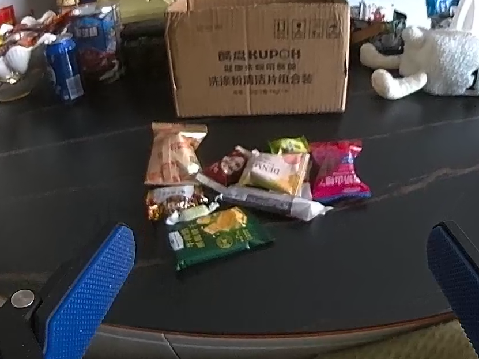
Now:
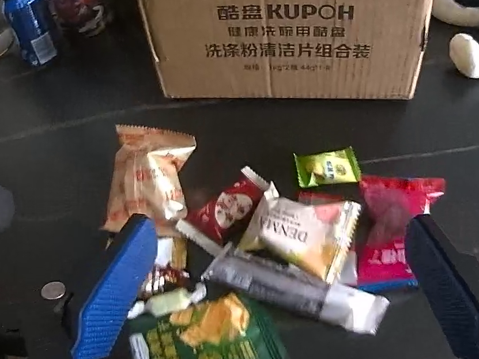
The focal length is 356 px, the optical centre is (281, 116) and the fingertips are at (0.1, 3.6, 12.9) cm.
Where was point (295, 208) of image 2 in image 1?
[271, 155]
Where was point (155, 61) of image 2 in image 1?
[174, 89]
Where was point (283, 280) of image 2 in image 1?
[266, 194]
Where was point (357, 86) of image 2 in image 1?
[306, 103]
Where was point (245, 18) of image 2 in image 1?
[235, 59]
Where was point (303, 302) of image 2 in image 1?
[279, 203]
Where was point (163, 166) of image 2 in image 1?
[187, 143]
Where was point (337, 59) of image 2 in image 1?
[292, 84]
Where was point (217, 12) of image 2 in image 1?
[218, 55]
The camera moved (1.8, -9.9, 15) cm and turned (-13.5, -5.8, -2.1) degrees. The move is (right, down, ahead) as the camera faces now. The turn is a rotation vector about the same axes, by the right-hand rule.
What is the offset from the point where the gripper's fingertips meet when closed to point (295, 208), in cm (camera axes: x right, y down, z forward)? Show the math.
Match in image 1: (271, 155)
Lens distortion: small
Without the rotation = (271, 155) rotated by (13.5, 5.8, 2.1) degrees = (307, 71)
Disparity in y = 71 - 208 = -137 px
Pixels from centre = 71 - 116 = -45 px
Depth = (focal length × move down - pixels from centre × move ahead) / disparity = (356 × (-9.9) - (-45) × 15) / (-137) = (-3524.4 - (-675)) / (-137) = -2849.4 / (-137) = 20.8 cm
Right of the camera ≈ 0.9 cm
Down from the camera ≈ 5.5 cm
Offset = (right, down, depth) - fingertips = (0.9, 5.5, 20.8) - (0.1, 3.6, 12.9) = (0.8, 1.9, 7.9) cm
Between the fingers? no
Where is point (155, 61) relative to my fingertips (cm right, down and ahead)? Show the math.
Match in image 1: (174, 89)
Lens distortion: small
Without the rotation = (174, 89) rotated by (13.5, 5.8, 2.1) degrees = (211, 0)
Disparity in y = 0 - 61 = -61 px
Pixels from centre = 0 - 116 = -116 px
Depth = (focal length × move down - pixels from centre × move ahead) / disparity = (356 × (-9.9) - (-116) × 15) / (-61) = (-3524.4 - (-1740)) / (-61) = -1784.4 / (-61) = 29.3 cm
Right of the camera ≈ -10.9 cm
Down from the camera ≈ -4.8 cm
Offset = (right, down, depth) - fingertips = (-10.9, -4.8, 29.3) - (0.1, 3.6, 12.9) = (-11.0, -8.4, 16.4) cm
Between the fingers? no
